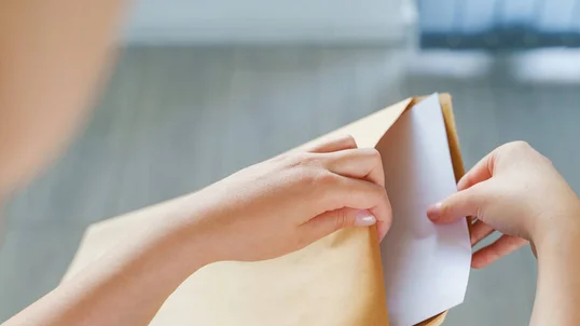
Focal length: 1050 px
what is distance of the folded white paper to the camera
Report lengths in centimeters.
roughly 65.3 centimetres
